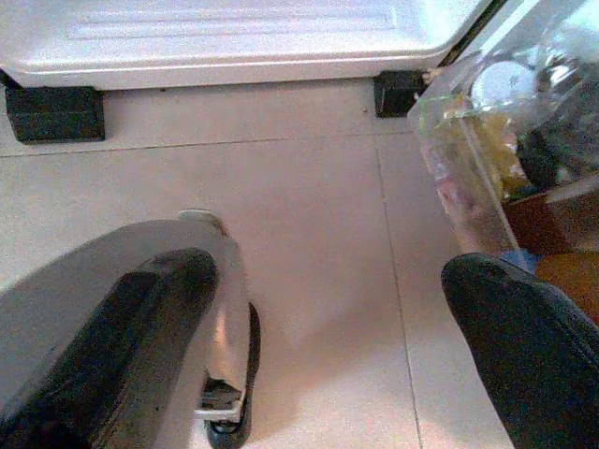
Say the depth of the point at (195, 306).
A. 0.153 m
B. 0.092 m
B
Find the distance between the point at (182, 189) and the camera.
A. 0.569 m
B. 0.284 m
A
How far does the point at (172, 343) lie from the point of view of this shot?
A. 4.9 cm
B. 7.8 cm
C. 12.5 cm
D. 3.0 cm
B
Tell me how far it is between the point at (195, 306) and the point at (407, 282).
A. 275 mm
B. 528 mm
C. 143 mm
B
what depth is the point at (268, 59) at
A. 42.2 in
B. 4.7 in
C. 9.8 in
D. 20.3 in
D
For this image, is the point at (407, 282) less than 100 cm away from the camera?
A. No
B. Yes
B
